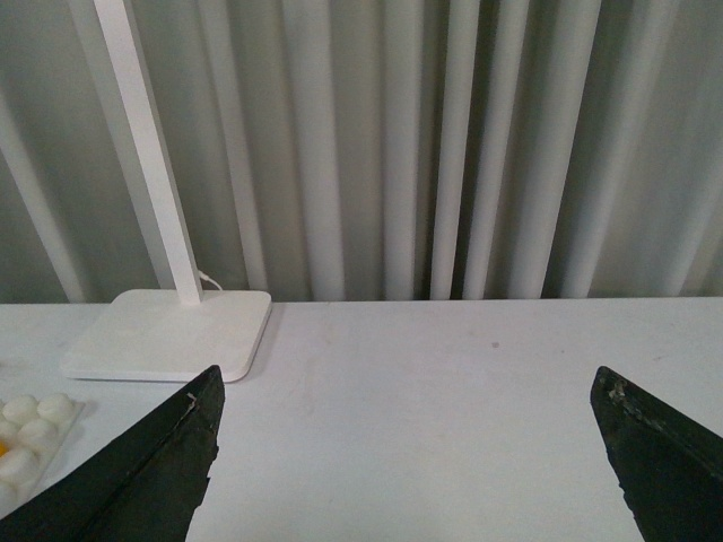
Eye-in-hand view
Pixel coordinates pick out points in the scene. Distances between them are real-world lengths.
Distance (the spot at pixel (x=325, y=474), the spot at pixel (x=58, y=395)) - 27 centimetres.
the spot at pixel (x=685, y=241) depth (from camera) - 58 centimetres.
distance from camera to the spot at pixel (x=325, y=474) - 38 centimetres.
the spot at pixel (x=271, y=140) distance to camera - 56 centimetres.
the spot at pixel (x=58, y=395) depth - 42 centimetres.
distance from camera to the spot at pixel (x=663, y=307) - 57 centimetres.
